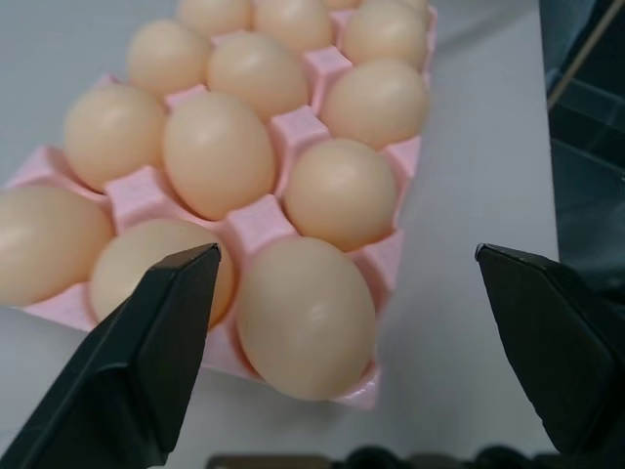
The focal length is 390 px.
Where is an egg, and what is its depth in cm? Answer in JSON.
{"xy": [305, 312], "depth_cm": 9.4}
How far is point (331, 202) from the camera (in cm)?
11.8
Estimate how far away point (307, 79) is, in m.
0.17
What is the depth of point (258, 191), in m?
0.13
